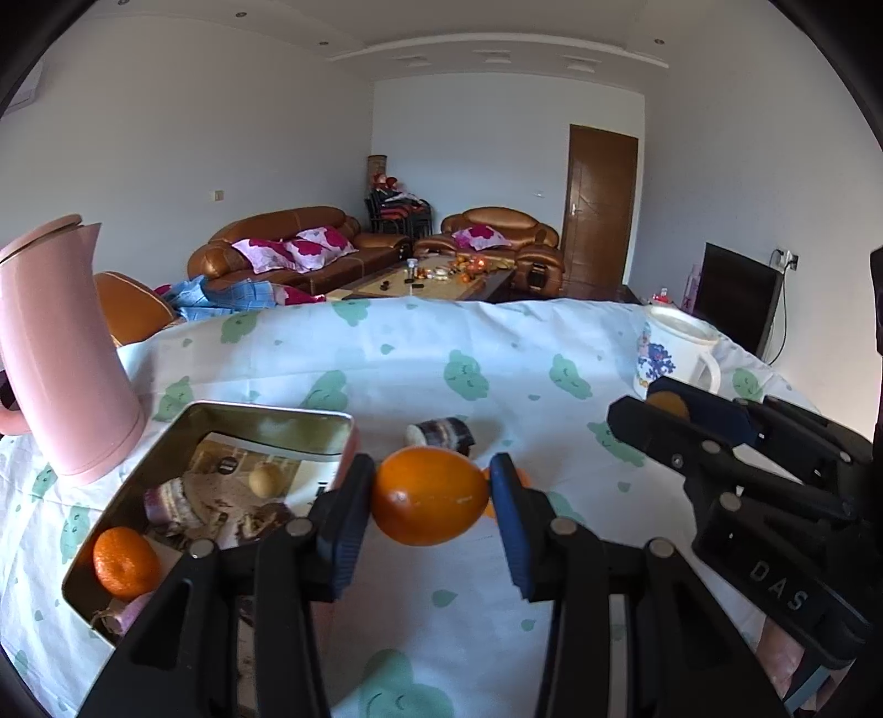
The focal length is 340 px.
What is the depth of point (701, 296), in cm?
148.0
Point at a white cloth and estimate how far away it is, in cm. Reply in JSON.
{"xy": [420, 353], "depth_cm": 36.4}
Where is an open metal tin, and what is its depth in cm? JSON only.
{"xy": [166, 442], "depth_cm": 19.3}
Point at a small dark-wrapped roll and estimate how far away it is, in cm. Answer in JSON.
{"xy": [442, 433], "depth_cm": 23.4}
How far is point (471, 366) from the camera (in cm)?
36.9
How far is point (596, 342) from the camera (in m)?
0.39
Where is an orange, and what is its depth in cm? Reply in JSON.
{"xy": [428, 497], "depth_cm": 10.1}
